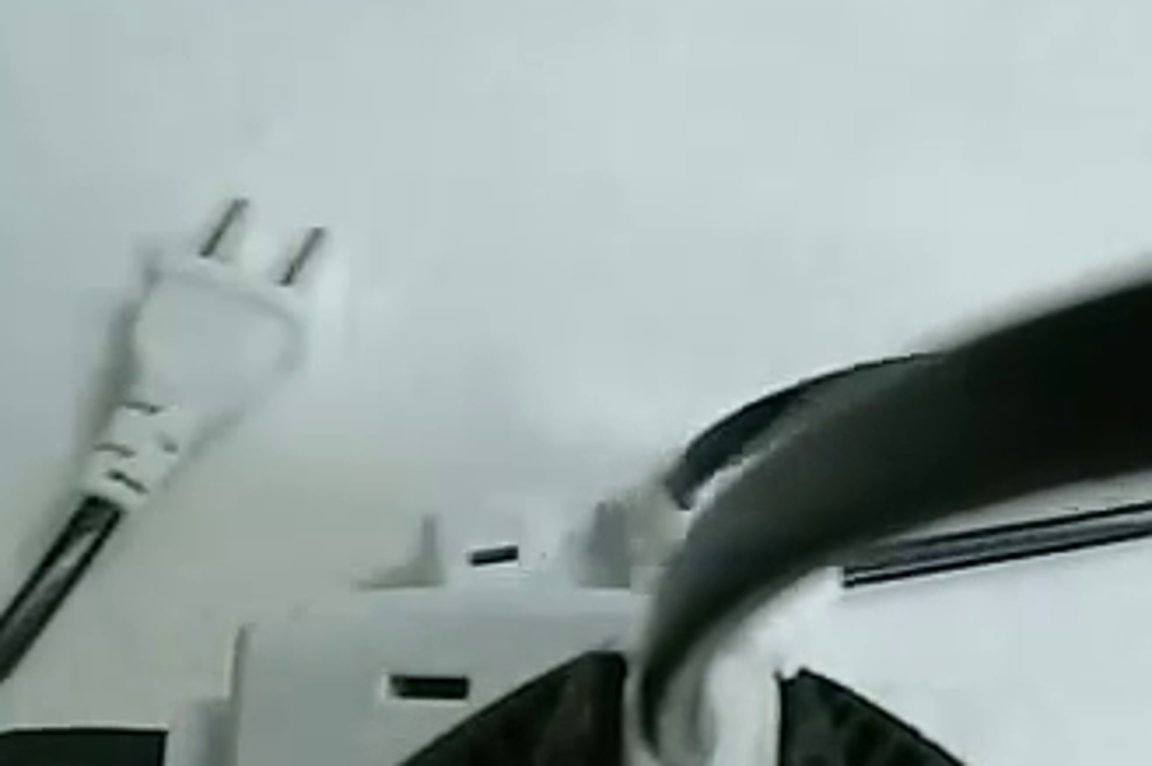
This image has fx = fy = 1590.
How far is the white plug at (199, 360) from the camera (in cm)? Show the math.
Actual size ≈ 2.3 cm
Edges: (132, 338), (278, 387)
Apparent size = sqrt((278 - 132)^2 + (387 - 338)^2) = 154 px
Distance = focal length * actual size / apparent size = 1590 * 2.3 / 154 = 23.7 cm
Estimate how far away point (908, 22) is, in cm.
26.0
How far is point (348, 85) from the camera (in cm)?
25.0
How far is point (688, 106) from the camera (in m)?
0.253
